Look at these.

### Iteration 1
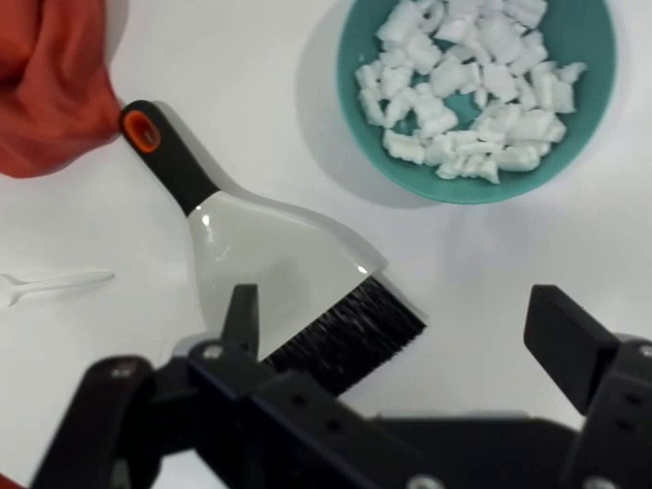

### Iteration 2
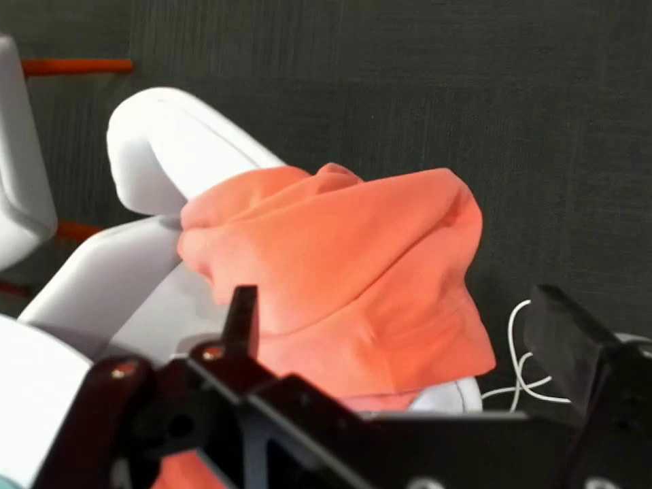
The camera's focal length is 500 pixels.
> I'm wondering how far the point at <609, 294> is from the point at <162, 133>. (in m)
about 1.200 m
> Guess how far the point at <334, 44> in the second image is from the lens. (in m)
about 1.399 m
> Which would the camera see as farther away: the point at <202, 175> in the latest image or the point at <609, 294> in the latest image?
the point at <609, 294> in the latest image
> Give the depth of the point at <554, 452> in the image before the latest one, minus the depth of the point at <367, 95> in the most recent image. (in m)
-1.296 m
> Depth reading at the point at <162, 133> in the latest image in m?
about 0.526 m
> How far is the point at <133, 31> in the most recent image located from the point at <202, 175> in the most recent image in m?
about 1.222 m
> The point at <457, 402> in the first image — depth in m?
about 0.411 m
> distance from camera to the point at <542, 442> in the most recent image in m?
about 0.091 m
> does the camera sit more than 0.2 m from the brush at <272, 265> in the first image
yes
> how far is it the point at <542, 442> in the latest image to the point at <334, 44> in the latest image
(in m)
about 1.437 m
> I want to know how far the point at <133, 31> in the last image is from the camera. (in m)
about 1.491 m
